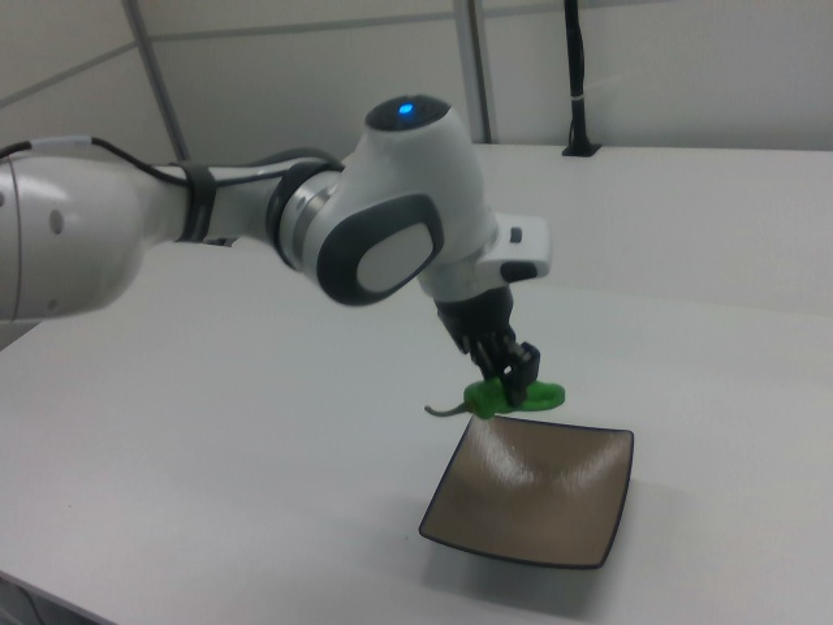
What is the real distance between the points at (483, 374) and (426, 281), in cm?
18.4
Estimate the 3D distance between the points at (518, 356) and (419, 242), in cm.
18.8
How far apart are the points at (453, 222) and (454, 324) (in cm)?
12.8
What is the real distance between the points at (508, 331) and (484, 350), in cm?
3.4
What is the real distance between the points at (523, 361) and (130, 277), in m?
0.376
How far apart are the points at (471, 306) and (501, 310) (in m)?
0.035
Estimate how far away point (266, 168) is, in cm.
69.1
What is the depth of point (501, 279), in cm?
70.8
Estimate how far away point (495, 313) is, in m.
0.748
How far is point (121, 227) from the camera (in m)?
0.513
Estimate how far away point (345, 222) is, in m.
0.612
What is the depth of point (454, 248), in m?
0.682
